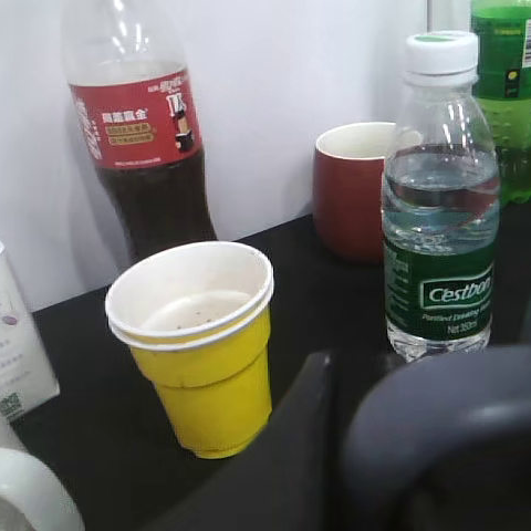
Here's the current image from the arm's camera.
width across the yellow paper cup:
0.056 metres
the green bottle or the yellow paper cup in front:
The yellow paper cup
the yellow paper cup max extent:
0.097 metres
